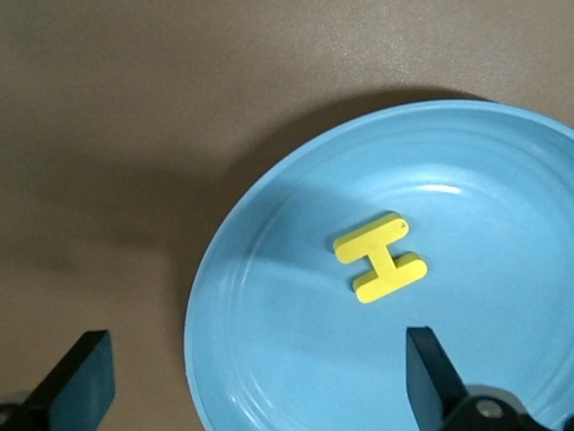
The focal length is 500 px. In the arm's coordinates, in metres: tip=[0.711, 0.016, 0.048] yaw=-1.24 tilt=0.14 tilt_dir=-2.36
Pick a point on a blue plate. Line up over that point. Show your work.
Blue plate: at (543, 292)
Going straight down, the gripper lands at: (259, 275)
Gap right in the picture ≈ 0.125 m
Gap up in the picture ≈ -0.017 m
Picture right, in the arm's axes = (cos(yaw), sin(yaw)) = (cos(-1.24), sin(-1.24)) = (0.325, -0.946)
Picture up, in the arm's axes = (-sin(yaw), cos(yaw)) = (0.946, 0.325)
Move = gap right · picture right + gap up · picture up = 0.125 · (0.325, -0.946) + (-0.017) · (0.946, 0.325) = (0.025, -0.124) m
Target = tip + move = (0.711, 0.016) + (0.025, -0.124) = (0.736, -0.108) m
Distance to move = √(0.025² + (-0.124)²) = 0.126 m
Lined up to begin with (within 0.02 m)? 0.126 ≥ 0.02, so no
